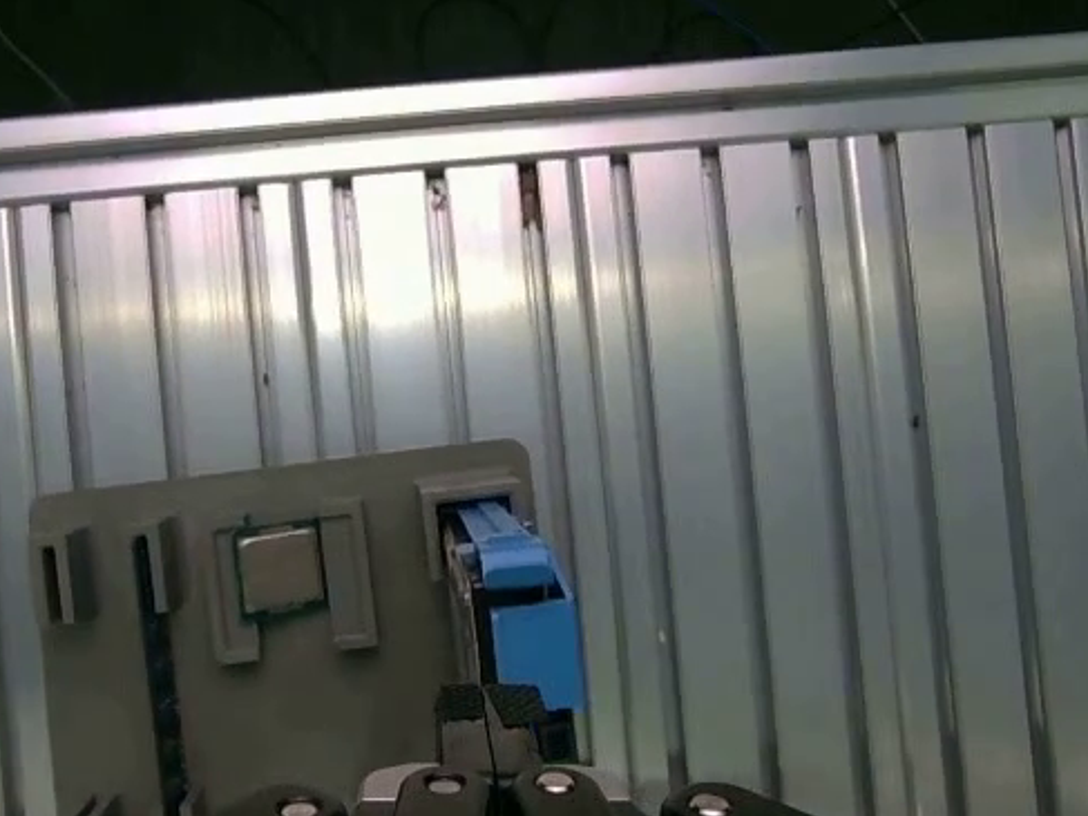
After flipping this image so top swaps with bottom, is the holder at [287, 720] on the left or right?

left

Is pulling the chip at [275, 571] to the right in the photo a way to move it away from the disk?

no

To wedge a folded napkin into the gap between the disk and the chip at [275, 571], which side of the disk should it go against, from the camera's view: left or right?

left

Using a depth slice that isolates whichever of the chip at [275, 571] and the disk is nearer, would the slice exclude the disk?

no

